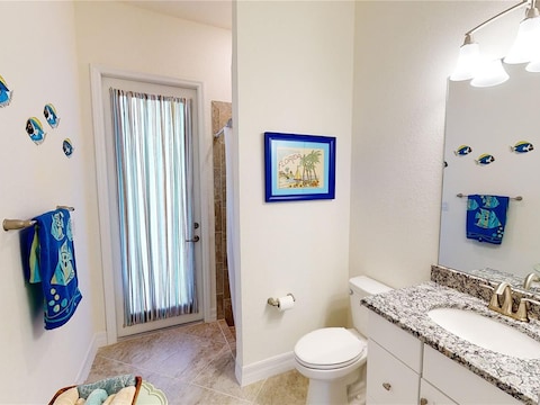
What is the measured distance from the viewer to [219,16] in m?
2.42

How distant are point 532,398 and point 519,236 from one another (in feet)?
2.47

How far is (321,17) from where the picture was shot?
6.49 feet

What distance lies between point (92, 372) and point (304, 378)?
156 cm

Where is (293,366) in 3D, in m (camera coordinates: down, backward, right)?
(1.23, -2.14, 0.18)

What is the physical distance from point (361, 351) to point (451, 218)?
0.91 metres

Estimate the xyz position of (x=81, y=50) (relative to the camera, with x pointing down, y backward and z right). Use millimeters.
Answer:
(-1149, -2235, -1410)

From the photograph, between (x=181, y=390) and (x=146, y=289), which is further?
(x=146, y=289)

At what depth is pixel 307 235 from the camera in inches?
82.5

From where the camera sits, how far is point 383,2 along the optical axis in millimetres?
1828

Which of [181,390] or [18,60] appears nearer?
[18,60]

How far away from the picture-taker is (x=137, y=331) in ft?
8.64

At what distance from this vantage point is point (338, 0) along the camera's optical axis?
2.02m

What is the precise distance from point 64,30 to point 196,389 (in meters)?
2.55

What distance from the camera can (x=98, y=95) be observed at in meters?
2.29

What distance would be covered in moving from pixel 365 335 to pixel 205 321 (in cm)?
162

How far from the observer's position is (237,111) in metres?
1.79

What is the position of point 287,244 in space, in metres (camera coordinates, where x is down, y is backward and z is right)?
(0.30, -2.03, 0.13)

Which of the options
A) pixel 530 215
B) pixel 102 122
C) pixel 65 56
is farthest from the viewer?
pixel 102 122

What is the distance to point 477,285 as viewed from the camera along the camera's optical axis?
4.46ft

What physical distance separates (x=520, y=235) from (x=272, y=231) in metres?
1.34

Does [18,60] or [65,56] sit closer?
[18,60]

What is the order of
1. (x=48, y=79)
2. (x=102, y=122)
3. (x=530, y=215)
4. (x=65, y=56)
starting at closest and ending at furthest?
(x=530, y=215), (x=48, y=79), (x=65, y=56), (x=102, y=122)
